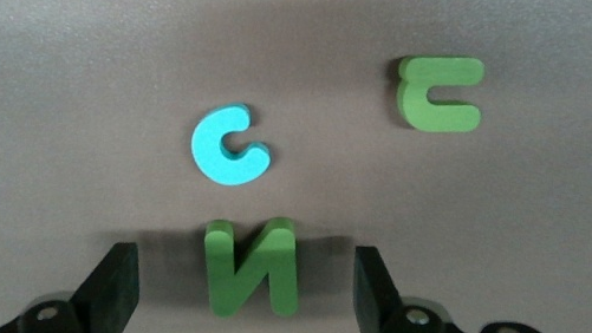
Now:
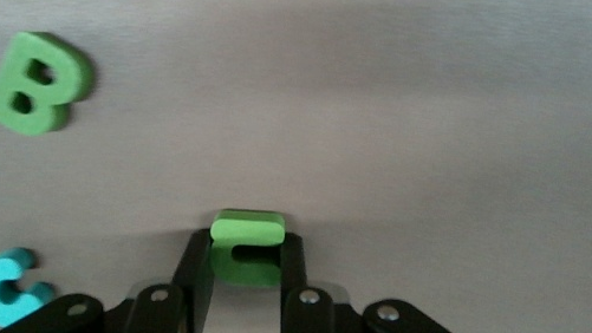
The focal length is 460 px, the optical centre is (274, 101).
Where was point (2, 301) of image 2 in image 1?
[227, 156]
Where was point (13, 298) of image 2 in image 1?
[240, 152]
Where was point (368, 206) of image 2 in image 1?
out of view
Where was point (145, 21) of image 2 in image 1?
out of view
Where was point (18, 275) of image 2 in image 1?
[248, 125]
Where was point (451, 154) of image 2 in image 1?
out of view
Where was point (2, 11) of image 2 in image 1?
out of view
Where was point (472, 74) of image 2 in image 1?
out of view
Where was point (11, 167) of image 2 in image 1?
[236, 8]
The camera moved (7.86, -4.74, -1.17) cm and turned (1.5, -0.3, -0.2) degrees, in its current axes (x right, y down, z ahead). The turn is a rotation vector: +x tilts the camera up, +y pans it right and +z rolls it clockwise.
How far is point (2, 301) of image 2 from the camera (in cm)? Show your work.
In image 1: (227, 156)
Lens distortion: small
Corrected for the turn = (227, 156) rotated by (-1.5, 0.3, 0.2) degrees = (229, 168)
Parallax in x = 229 - 2 = 227 px
Pixels from centre = 229 - 274 = -45 px
Depth = (focal length * move right - pixels from centre * move ahead) / parallax = (460 * 7.86 - (-45) * (-1.17)) / 227 = (3615.6 - 52.65) / 227 = 3562.95 / 227 = 15.7 cm
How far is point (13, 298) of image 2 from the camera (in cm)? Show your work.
In image 1: (240, 152)
Lens distortion: small
Corrected for the turn = (240, 152) rotated by (-1.5, 0.3, 0.2) degrees = (242, 164)
Parallax in x = 242 - 13 = 229 px
Pixels from centre = 242 - 274 = -32 px
Depth = (focal length * move right - pixels from centre * move ahead) / parallax = (460 * 7.86 - (-32) * (-1.17)) / 229 = (3615.6 - 37.44) / 229 = 3578.16 / 229 = 15.6 cm
